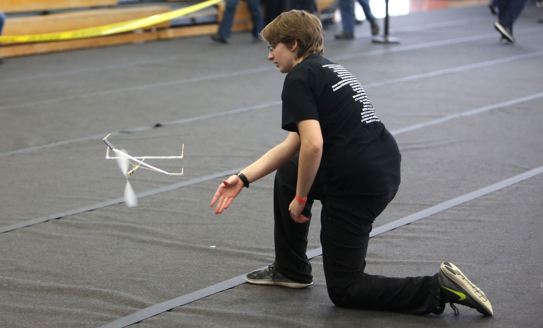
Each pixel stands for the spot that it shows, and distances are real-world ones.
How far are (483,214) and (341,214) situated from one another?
1.86 metres

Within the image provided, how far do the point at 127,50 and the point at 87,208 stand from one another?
10.4 meters

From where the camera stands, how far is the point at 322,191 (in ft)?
12.4

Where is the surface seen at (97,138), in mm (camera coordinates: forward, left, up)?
(8055, 1279, 189)

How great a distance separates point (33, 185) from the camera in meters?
6.35

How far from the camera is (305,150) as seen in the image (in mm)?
3254

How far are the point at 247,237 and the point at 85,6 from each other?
12921mm

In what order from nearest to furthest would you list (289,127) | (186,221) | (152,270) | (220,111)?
(289,127), (152,270), (186,221), (220,111)

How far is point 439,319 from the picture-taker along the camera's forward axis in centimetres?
352

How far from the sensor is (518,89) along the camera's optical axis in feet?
33.6

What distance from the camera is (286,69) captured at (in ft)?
11.8

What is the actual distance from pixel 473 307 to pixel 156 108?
6.55 meters

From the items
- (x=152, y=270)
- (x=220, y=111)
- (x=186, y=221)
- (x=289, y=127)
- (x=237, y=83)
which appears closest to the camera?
(x=289, y=127)

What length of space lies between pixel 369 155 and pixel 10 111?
6735 millimetres

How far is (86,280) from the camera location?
4.20 m

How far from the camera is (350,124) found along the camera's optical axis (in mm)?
3457

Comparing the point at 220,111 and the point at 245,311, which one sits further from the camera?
the point at 220,111

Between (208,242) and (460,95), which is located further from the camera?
(460,95)

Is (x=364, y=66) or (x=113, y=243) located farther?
(x=364, y=66)

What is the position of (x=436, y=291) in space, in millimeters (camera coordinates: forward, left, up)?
(3445, -517, -399)

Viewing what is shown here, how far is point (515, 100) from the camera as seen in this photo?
30.9ft

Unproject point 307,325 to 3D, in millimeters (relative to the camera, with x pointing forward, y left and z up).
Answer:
(3506, -116, -516)

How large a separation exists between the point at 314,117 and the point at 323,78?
0.18 metres
